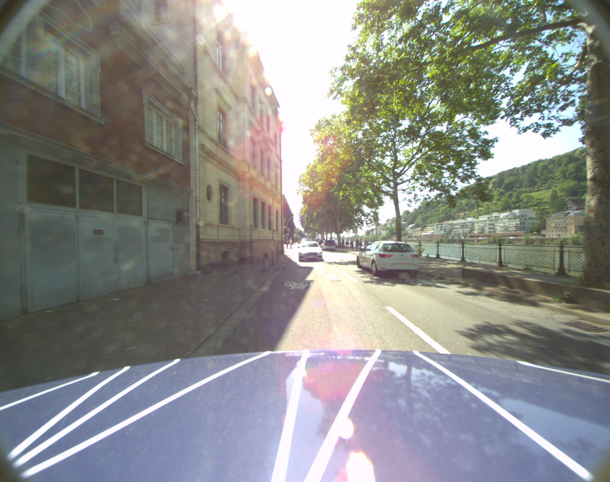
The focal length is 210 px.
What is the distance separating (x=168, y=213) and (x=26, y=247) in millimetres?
3910

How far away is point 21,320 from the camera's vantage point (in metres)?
4.22

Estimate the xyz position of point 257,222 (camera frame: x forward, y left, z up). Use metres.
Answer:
(15.42, 3.53, 1.48)

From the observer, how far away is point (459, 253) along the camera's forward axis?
541 inches

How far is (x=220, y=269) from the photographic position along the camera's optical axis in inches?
428

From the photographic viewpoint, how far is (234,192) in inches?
494

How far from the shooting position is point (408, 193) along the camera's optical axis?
769 inches

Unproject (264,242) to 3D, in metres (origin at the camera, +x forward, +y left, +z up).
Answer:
(16.01, 3.12, 0.05)

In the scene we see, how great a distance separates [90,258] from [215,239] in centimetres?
527

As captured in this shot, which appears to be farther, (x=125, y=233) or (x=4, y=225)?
(x=125, y=233)

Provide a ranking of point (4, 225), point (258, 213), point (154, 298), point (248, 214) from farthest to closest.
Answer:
point (258, 213) → point (248, 214) → point (154, 298) → point (4, 225)

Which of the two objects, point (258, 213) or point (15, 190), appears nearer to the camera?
point (15, 190)

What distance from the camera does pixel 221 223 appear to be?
11.5 m

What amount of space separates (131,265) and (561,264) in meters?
15.1

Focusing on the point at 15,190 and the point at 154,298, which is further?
the point at 154,298

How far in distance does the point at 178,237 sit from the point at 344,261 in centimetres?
1020

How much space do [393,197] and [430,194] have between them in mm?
3809

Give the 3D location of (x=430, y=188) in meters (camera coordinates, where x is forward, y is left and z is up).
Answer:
(17.25, -9.99, 4.44)

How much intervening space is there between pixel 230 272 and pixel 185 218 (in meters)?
3.37

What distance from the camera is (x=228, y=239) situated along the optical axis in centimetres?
1183

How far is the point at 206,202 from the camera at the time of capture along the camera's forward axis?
9.88 m

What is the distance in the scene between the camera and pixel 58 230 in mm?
4832

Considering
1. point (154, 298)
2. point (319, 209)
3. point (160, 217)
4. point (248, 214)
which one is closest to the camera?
point (154, 298)
